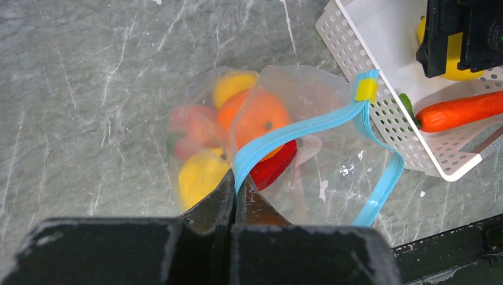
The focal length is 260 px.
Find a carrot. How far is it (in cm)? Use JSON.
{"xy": [444, 116], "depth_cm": 37.0}
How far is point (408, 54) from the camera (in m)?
0.413
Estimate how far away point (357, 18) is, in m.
0.398
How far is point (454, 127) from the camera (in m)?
0.381
